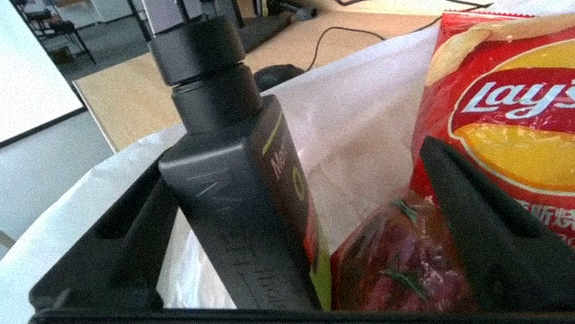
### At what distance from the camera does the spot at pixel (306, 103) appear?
0.192 meters

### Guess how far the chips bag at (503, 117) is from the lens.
0.118 meters

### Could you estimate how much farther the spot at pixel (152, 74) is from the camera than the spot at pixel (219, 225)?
0.456 meters

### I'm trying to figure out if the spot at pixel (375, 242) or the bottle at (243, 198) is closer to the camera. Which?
the bottle at (243, 198)

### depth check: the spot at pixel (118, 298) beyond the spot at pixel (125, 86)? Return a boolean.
false

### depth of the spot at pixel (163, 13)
0.986 meters

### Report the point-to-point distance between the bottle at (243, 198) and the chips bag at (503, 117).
0.108 meters

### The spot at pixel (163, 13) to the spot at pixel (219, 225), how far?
1.101 meters

